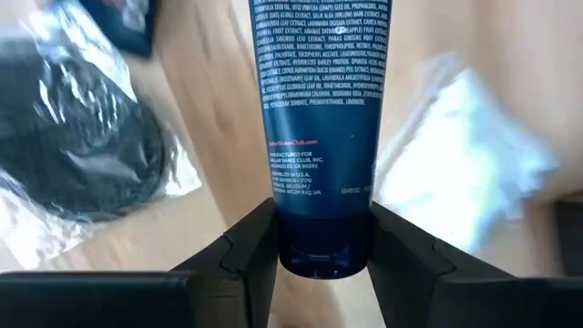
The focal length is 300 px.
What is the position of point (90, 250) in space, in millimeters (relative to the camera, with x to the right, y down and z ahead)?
(-105, 43, 151)

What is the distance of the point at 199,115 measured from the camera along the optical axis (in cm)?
15.3

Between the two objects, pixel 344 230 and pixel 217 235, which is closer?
pixel 344 230

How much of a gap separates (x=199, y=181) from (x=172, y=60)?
63 mm

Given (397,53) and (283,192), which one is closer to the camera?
(283,192)

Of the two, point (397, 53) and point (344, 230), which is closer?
point (344, 230)

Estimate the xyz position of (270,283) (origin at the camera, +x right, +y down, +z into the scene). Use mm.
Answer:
(-7, 34, 85)

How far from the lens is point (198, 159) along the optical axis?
0.505ft

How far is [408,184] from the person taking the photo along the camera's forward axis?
0.16 metres

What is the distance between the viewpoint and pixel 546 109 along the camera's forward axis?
182mm

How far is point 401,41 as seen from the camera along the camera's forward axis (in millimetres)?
165

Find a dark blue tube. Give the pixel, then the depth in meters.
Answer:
(318,108), 0.076 meters

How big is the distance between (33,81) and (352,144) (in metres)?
0.14

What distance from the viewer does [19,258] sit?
0.15 m

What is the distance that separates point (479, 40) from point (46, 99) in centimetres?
22.8

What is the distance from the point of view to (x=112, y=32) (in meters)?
0.14

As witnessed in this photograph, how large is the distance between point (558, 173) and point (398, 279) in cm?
18.5

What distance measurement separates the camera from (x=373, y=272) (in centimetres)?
9.1
